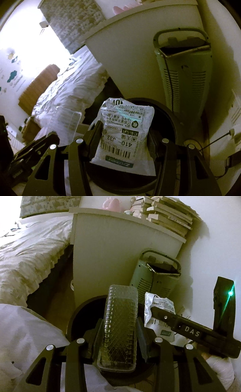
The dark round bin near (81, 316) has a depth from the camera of 28.0 centimetres.
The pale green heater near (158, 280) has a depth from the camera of 40.3 centimetres.
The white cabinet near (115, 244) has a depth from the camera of 44.8 centimetres.
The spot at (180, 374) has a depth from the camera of 4.9 centimetres.
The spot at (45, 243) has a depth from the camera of 60.6 centimetres.
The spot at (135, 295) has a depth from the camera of 12.7 centimetres.
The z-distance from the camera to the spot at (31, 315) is 14.8 centimetres.
